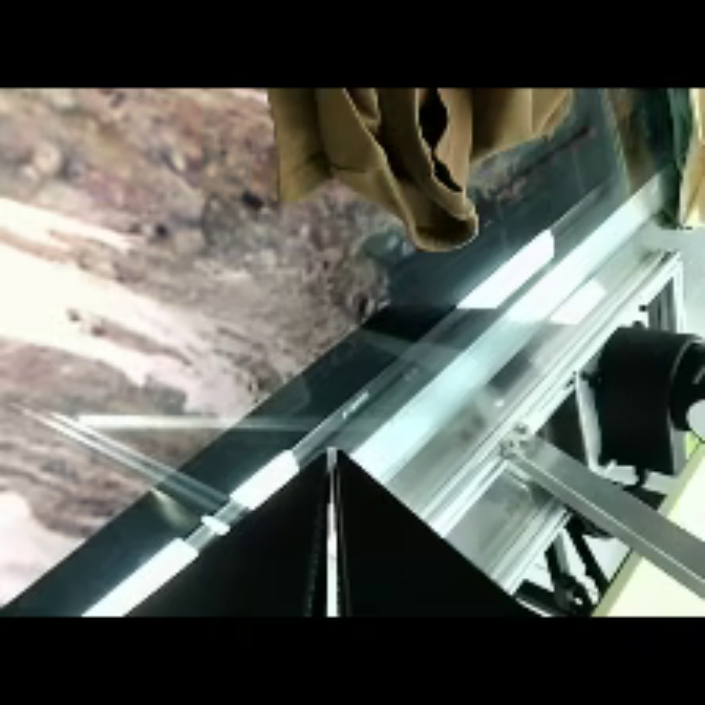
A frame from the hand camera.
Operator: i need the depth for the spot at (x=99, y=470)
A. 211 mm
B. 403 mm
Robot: B.
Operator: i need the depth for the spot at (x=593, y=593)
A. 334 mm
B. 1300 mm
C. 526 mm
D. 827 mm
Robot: D.
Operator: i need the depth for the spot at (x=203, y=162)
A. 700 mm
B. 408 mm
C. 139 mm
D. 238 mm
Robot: B.
